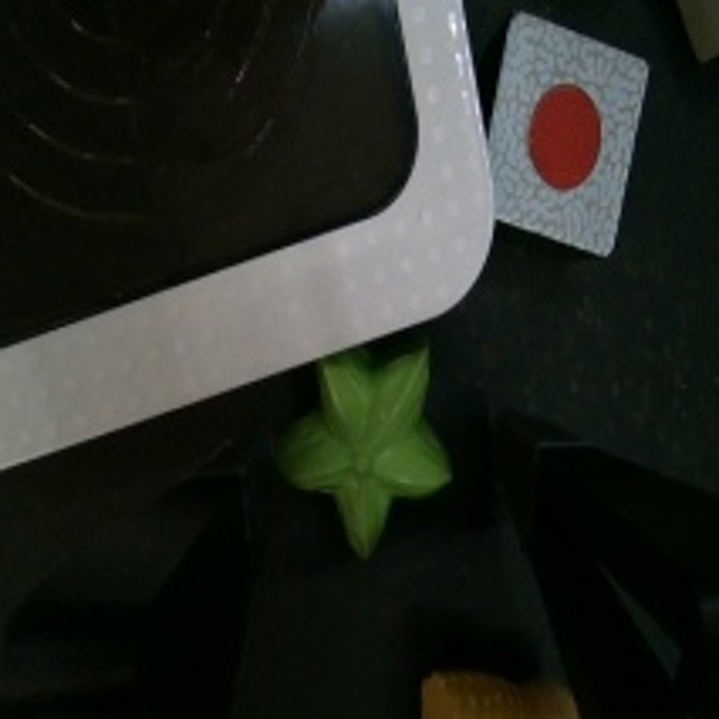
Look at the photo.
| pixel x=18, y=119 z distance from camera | 13.7 cm |
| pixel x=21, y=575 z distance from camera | 16.4 cm |
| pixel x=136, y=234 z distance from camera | 14.0 cm |
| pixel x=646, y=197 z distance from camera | 16.5 cm |
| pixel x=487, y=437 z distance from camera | 16.7 cm |
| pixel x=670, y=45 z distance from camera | 16.2 cm |
